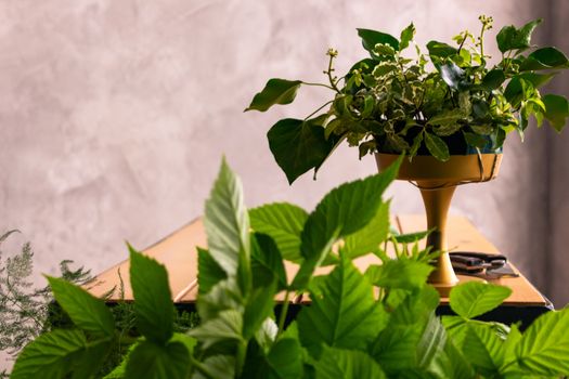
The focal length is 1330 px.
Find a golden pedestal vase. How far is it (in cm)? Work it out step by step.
Pixel: (441, 197)
Opposite edges: (441, 295), (442, 161)
Size in pixels = √((442 − 441)² + (295 − 161)²) = 134 px
Physical size ≈ 19.0 cm
Depth = focal length × physical size / size in pixels = 1330 × 19.0 / 134 = 188.6 cm
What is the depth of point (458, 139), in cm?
186.1
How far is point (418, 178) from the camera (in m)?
1.890
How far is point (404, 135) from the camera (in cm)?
183.5
